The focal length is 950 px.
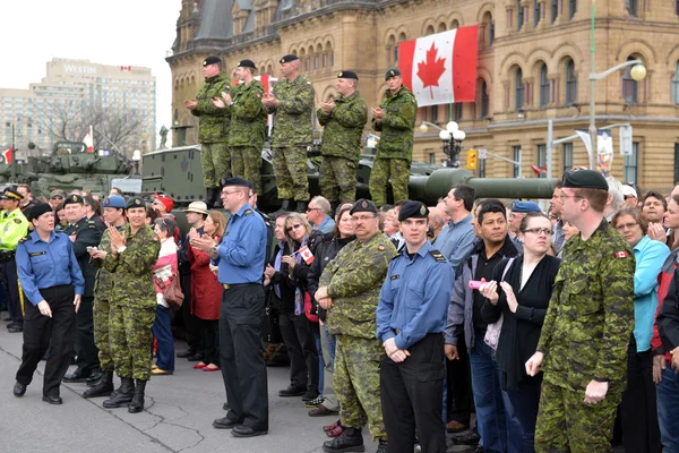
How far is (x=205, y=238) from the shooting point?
8297 millimetres

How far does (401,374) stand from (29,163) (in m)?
24.6

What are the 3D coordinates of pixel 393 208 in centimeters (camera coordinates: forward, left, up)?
(1005, -57, 19)

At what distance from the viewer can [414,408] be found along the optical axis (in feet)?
22.4

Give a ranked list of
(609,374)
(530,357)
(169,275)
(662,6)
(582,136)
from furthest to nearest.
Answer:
(662,6) → (582,136) → (169,275) → (530,357) → (609,374)

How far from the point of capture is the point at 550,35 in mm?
47344

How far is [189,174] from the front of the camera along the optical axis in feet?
49.3

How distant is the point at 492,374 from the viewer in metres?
7.51

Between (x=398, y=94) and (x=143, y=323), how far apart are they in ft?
14.9

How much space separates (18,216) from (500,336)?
757cm

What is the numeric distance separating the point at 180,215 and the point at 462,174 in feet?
14.6

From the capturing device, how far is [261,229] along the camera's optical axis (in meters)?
8.52

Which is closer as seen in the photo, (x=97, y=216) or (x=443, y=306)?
(x=443, y=306)

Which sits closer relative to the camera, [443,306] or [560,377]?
[560,377]

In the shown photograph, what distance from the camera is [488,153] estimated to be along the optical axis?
49.3m

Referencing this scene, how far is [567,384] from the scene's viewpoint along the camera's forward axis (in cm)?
560

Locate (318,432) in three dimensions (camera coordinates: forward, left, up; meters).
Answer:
(8.66, 0.19, -1.88)

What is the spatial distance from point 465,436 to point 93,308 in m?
4.48

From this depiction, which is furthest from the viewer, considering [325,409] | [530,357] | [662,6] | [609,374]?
[662,6]

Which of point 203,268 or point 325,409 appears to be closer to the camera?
point 325,409

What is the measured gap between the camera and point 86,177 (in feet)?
89.0

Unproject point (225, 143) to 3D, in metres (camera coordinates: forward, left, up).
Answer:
(13.57, 1.63, 1.19)

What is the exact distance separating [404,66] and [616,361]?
173 ft
